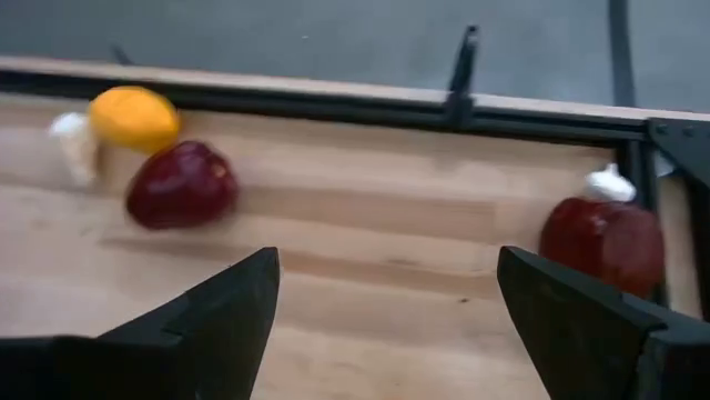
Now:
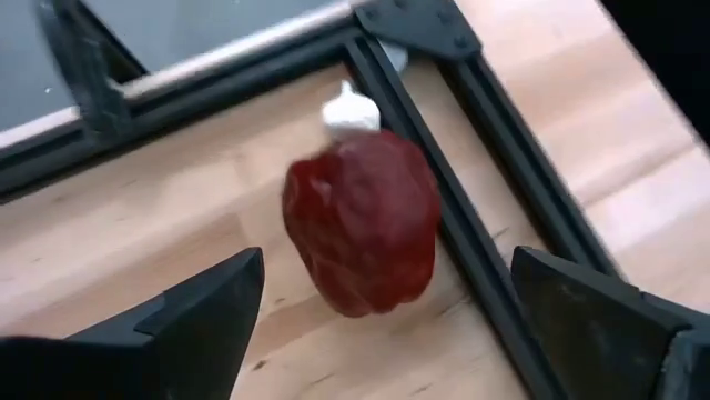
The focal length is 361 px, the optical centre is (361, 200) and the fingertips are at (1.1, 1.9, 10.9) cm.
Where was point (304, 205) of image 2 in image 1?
[565, 223]
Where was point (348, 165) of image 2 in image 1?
[626, 218]
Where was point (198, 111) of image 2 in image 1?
[506, 132]
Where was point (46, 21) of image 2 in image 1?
[466, 43]
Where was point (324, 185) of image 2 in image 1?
[601, 221]
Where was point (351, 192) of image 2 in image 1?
[617, 234]
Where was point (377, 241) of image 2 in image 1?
[616, 270]
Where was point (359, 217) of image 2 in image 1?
[615, 251]
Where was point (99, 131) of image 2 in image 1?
[451, 115]
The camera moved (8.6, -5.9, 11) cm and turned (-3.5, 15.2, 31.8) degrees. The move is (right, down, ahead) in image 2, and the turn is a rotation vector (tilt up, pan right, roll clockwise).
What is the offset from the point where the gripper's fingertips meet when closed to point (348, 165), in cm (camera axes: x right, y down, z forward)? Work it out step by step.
In image 1: (626, 218)
Lens distortion: small
Corrected for the turn = (626, 218) rotated by (3.5, -15.2, -31.8) degrees = (475, 95)
Disparity in x = 475 - 348 = 127 px
Pixels from centre = 475 - 361 = 114 px
Depth = (focal length × move right - pixels from centre × move ahead) / disparity = (361 × 8.6 - 114 × 11) / 127 = (3104.6 - 1254) / 127 = 1850.6 / 127 = 14.6 cm
Right of the camera = (x - centre x) × depth / focal length = (348 - 361) × 14.6 / 361 = -0.5 cm
Down from the camera = (y - centre y) × depth / focal length = (165 - 200) × 14.6 / 361 = -1.4 cm
From the fingertips = (right, down, depth) - fingertips = (-0.5, -1.4, 14.6) - (1.1, 1.9, 10.9) = (-1.6, -3.3, 3.7) cm
Between the fingers? no
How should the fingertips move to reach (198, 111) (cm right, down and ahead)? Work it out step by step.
In image 1: (506, 132)
Lens distortion: small
Corrected for the turn = (506, 132) rotated by (3.5, -15.2, -31.8) degrees = (349, 75)
Disparity in x = 349 - 198 = 151 px
Pixels from centre = 349 - 361 = -12 px
Depth = (focal length × move right - pixels from centre × move ahead) / disparity = (361 × 8.6 - (-12) × 11) / 151 = (3104.6 - (-132)) / 151 = 3236.6 / 151 = 21.4 cm
Right of the camera = (x - centre x) × depth / focal length = (198 - 361) × 21.4 / 361 = -9.7 cm
Down from the camera = (y - centre y) × depth / focal length = (111 - 200) × 21.4 / 361 = -5.3 cm
From the fingertips = (right, down, depth) - fingertips = (-9.7, -5.3, 21.4) - (1.1, 1.9, 10.9) = (-10.8, -7.2, 10.5) cm
Between the fingers? no
